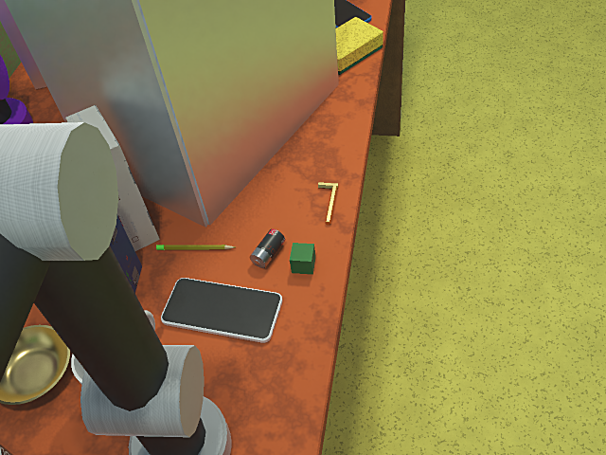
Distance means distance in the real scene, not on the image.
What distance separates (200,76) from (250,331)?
31.5cm

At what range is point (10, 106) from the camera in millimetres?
1066

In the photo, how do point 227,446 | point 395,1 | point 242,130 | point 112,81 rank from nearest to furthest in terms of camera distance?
point 227,446 → point 112,81 → point 242,130 → point 395,1

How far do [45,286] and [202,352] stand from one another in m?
0.40

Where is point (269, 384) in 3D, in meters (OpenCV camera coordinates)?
(-0.039, 0.184, 0.741)

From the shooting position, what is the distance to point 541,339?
147.2 centimetres

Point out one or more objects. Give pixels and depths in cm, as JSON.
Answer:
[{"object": "bowl", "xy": [34, 365], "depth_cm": 78.0}, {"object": "pencil", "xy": [193, 246], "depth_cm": 87.4}]

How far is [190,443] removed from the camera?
2.082 ft

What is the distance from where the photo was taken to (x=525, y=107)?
6.491 feet

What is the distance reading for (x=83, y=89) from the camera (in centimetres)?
81.9

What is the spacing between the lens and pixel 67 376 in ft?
2.53

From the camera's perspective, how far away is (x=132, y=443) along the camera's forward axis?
67.4 cm

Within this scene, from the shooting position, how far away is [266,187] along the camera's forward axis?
0.94 m

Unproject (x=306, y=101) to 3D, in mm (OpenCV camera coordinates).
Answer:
(5, -200, 1007)

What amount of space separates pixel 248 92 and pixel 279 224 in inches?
7.36

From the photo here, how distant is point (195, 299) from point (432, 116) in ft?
4.49

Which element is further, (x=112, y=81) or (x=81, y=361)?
(x=112, y=81)

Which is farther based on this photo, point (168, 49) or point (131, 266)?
point (131, 266)
